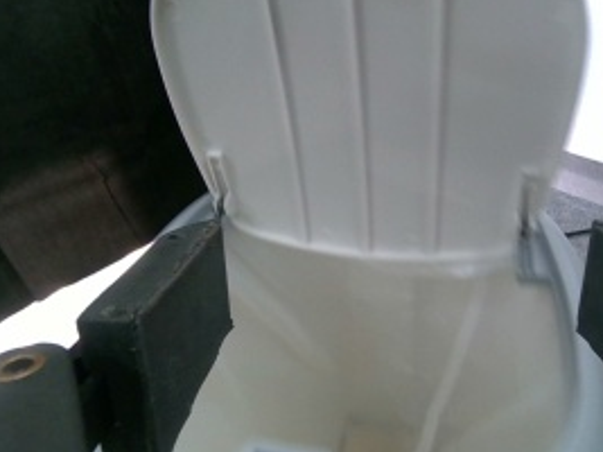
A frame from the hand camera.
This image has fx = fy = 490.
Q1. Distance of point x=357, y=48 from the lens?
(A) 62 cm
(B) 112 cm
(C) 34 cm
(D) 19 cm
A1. D

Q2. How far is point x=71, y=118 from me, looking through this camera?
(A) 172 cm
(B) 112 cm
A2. B

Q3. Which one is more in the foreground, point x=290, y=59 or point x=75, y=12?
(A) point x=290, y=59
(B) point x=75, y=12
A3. A

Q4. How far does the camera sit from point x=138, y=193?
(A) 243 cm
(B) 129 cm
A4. B

